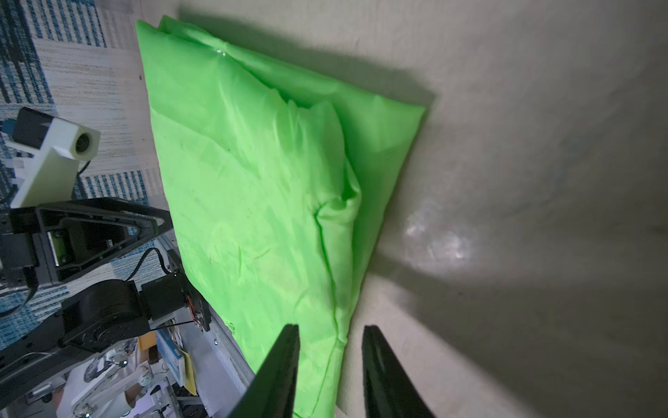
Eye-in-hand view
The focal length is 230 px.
Distance between the folded raincoat at (260, 181) and point (183, 240) please
I need it in centimeters. Just the number. Answer: 17.1
Who's farther from the camera here, point (353, 377) or the folded raincoat at (260, 181)? Answer: point (353, 377)
Please determine whether point (348, 239) is closer to the camera than the worktop at (541, 145). Write 1 for yes and 0 for no. Answer: 0
the depth at point (183, 240), in centimeters? Just the number. Answer: 23.1
How far from point (348, 239) is the worktop at (541, 145), in centimeters? Just the number. Answer: 6.2
